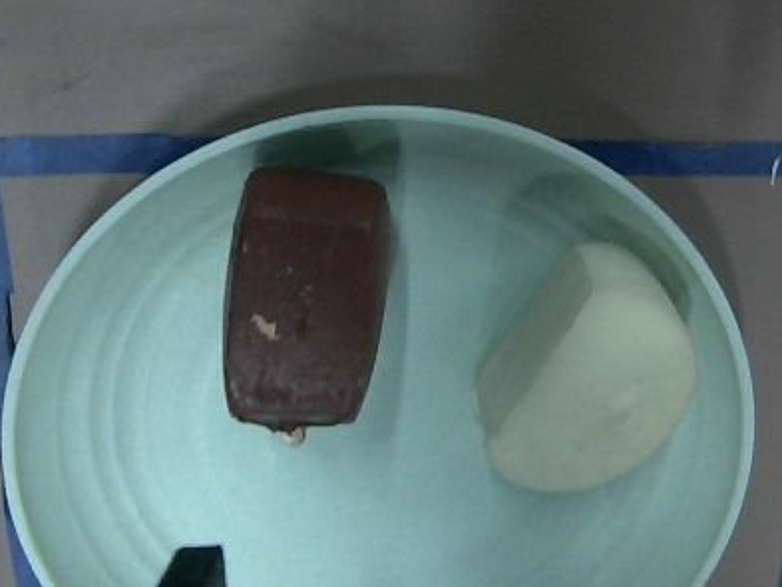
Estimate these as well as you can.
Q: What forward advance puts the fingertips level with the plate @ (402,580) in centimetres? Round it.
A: That'd be 12 centimeters.
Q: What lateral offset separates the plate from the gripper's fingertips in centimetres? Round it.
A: Estimate: 2 centimeters to the left.
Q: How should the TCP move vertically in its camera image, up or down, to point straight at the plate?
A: Shift down, then it points at the plate.
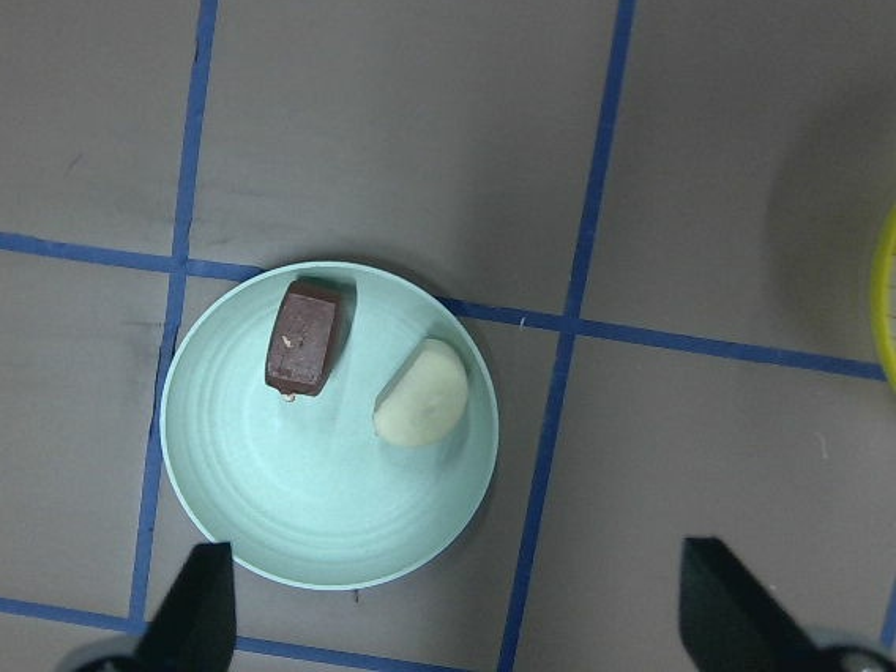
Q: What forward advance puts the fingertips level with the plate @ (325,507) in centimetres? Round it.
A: That'd be 29 centimeters.
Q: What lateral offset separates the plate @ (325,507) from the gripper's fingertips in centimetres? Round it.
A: Estimate: 6 centimeters to the left.
